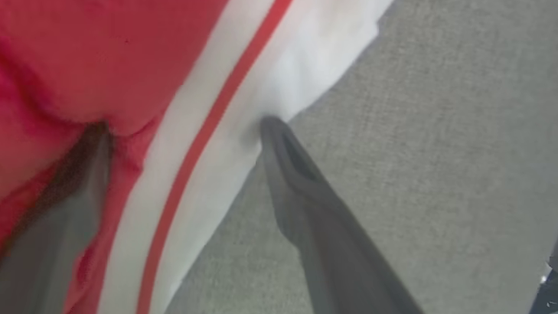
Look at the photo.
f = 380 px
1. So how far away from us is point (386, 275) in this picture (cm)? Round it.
7
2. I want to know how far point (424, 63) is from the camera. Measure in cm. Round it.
12
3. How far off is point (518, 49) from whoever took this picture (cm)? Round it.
14
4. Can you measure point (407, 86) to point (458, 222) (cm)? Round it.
6
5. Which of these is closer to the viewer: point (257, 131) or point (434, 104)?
point (257, 131)
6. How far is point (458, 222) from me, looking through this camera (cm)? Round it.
15
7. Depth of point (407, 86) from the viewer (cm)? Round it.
12
